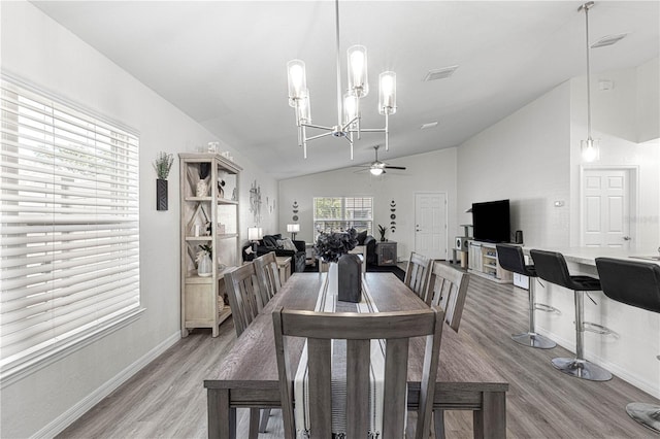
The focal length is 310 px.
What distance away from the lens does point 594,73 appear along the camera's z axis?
4.51 metres

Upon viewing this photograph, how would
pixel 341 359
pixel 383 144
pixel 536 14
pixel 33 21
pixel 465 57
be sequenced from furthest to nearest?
pixel 383 144
pixel 465 57
pixel 536 14
pixel 33 21
pixel 341 359

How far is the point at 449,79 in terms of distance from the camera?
3.77 metres

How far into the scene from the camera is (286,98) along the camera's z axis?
3328mm

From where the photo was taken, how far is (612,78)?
457cm

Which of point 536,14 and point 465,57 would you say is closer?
point 536,14

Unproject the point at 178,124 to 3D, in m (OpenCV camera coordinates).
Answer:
(-1.61, -1.02, 3.27)

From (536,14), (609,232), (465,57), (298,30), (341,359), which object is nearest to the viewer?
(341,359)

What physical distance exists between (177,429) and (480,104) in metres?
5.75

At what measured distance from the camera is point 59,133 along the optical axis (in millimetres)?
1878

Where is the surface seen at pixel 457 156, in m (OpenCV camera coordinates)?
(3.78, -1.88, 9.09)

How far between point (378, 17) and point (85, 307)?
2.91 meters

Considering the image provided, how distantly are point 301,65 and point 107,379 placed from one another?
2.56 meters

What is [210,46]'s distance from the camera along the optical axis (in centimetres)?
219

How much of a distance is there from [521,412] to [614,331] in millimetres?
1210

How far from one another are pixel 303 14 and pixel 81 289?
236 cm

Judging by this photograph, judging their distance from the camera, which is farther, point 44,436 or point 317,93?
point 317,93

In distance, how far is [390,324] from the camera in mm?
799

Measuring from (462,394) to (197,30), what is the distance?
2.43 m

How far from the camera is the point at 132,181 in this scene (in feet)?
8.45

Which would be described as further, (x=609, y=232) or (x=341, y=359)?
(x=609, y=232)

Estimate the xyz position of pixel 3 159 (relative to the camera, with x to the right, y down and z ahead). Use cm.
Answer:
(-170, -31, 159)

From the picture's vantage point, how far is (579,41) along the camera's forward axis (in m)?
3.47
